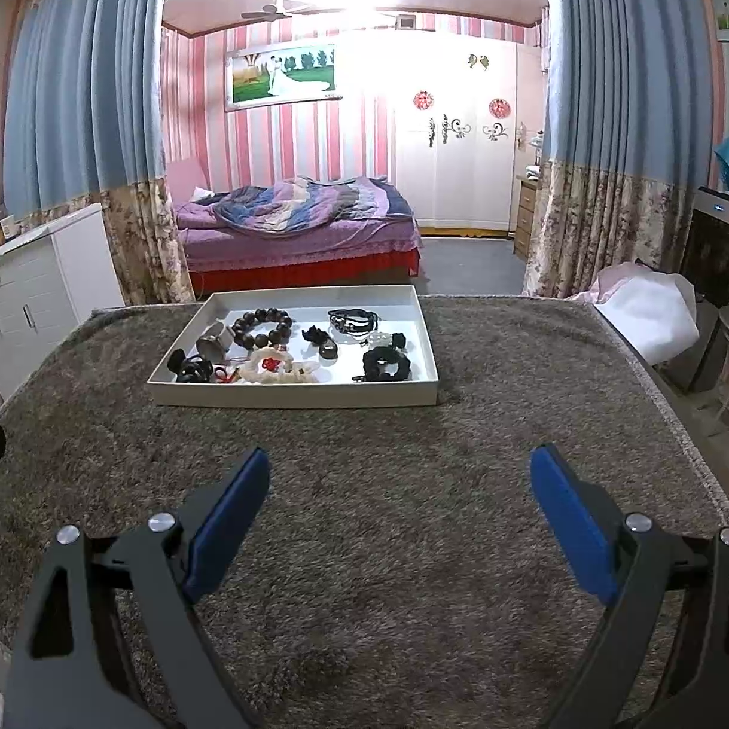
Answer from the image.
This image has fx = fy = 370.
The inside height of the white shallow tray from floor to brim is 2.9 cm.
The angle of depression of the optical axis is 36 degrees.
